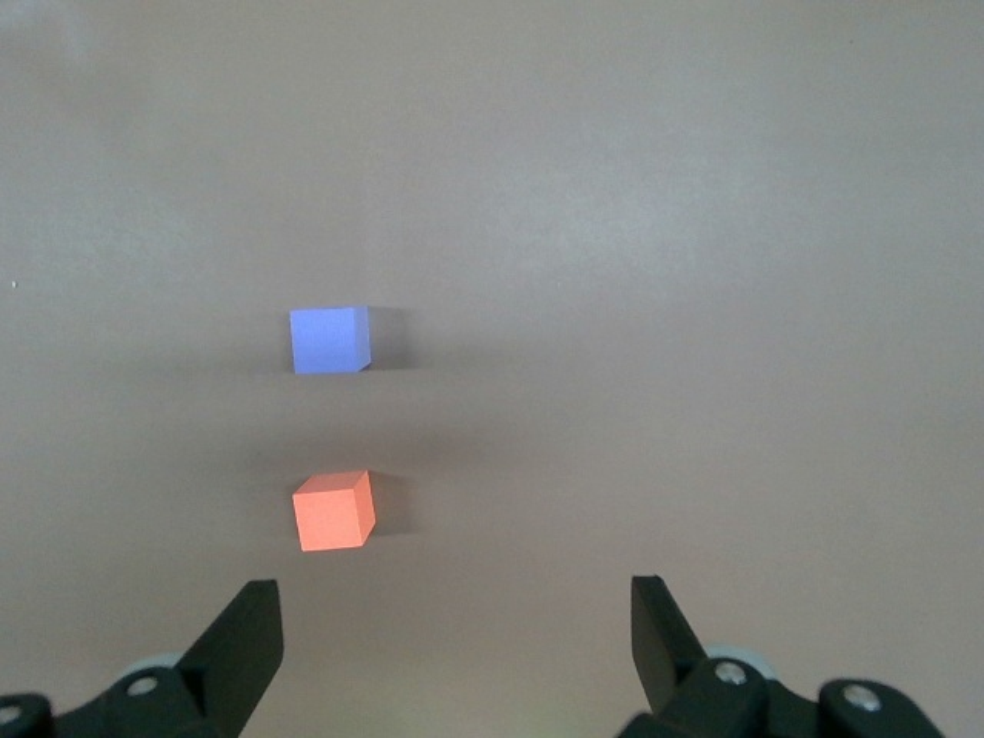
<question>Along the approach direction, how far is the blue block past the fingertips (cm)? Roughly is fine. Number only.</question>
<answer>40</answer>
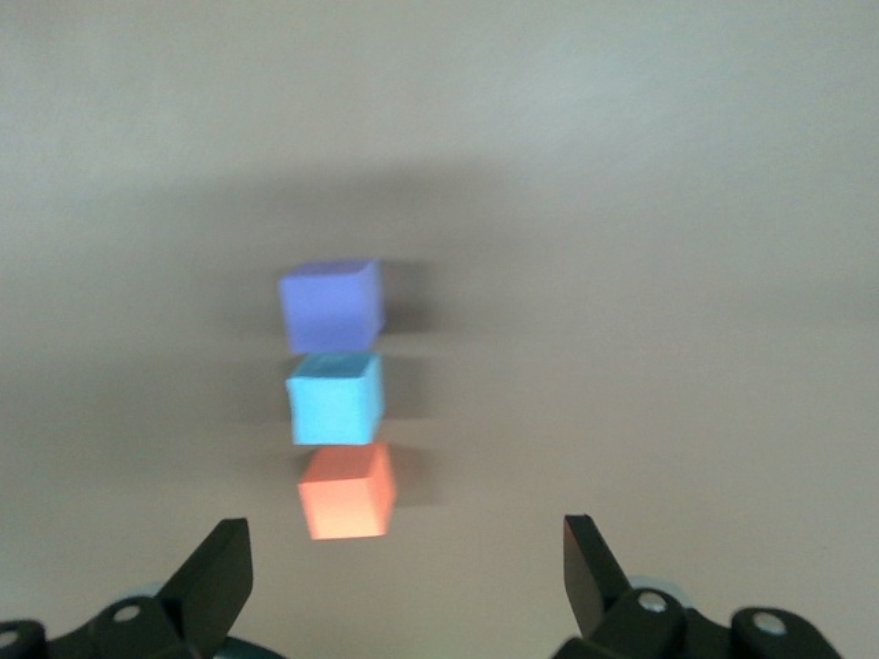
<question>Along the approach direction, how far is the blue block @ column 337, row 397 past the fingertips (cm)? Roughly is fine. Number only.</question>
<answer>24</answer>
